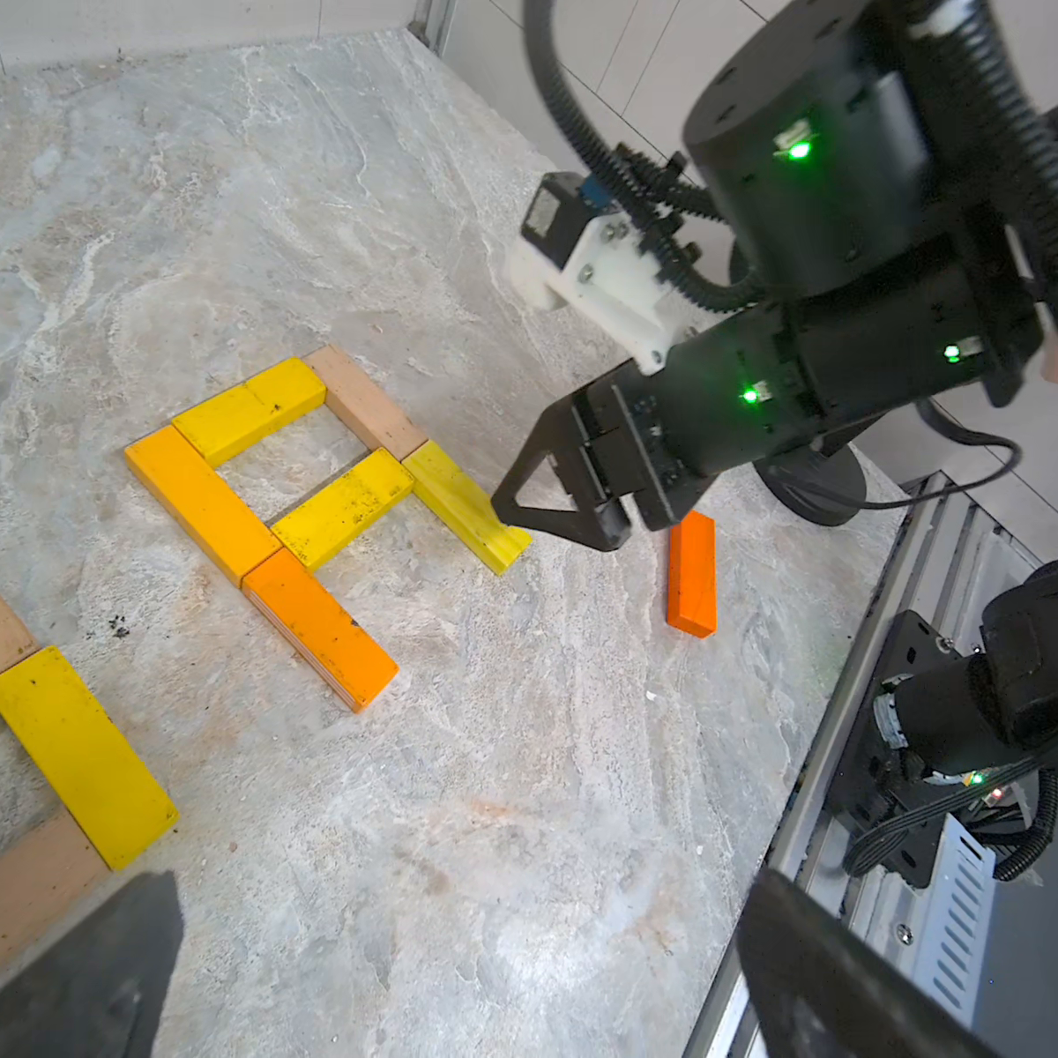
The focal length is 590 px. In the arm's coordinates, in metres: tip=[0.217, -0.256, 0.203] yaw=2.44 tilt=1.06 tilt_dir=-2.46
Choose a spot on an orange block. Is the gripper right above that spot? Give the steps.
Orange block: pixel (280, 585)
Where the gripper would land: (311, 927)
Error right in the picture ≈ -0.036 m
Error up in the picture ≈ 0.139 m
Picture right, in the arm's axes = (cos(yaw), sin(yaw)) = (cos(2.44), sin(2.44)) = (-0.764, 0.645)
Picture up, in the arm's axes = (-sin(yaw), cos(yaw)) = (-0.645, -0.764)
Move = error right × picture right + error up × picture up = -0.036 × (-0.764, 0.645) + 0.139 × (-0.645, -0.764) = (-0.062, -0.129) m
Target = tip + move = (0.217, -0.256) + (-0.062, -0.129) = (0.155, -0.385) m
Length of the move = √((-0.062)² + (-0.129)²) = 0.143 m
Lined up (within 0.02 m)? 0.143 ≥ 0.02, so no
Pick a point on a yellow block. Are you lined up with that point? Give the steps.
Yellow block: pixel (104, 784)
Where the gripper would land: (311, 927)
Error right in the picture ≈ -0.091 m
Error up in the picture ≈ 0.045 m
Picture right, in the arm's axes = (cos(yaw), sin(yaw)) = (cos(2.44), sin(2.44)) = (-0.764, 0.645)
Picture up, in the arm's axes = (-sin(yaw), cos(yaw)) = (-0.645, -0.764)
Move = error right × picture right + error up × picture up = -0.091 × (-0.764, 0.645) + 0.045 × (-0.645, -0.764) = (0.040, -0.093) m
Target = tip + move = (0.217, -0.256) + (0.040, -0.093) = (0.257, -0.349) m
Length of the move = √(0.040² + (-0.093)²) = 0.101 m
Lined up (within 0.02 m)? 0.101 ≥ 0.02, so no
